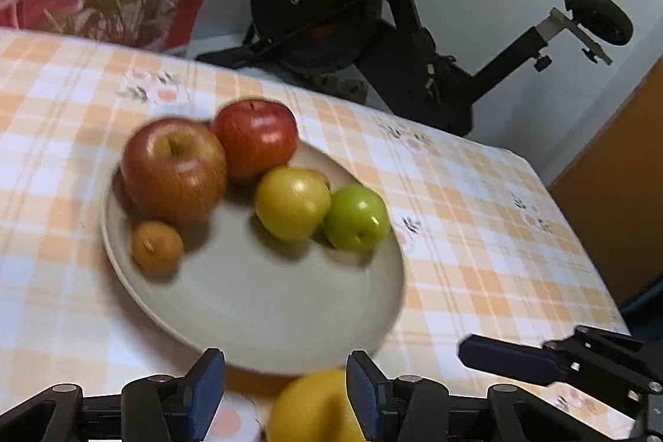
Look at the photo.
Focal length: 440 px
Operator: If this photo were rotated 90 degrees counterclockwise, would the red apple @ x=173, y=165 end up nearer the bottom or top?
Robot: Bottom
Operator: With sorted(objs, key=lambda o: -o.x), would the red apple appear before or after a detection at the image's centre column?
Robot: After
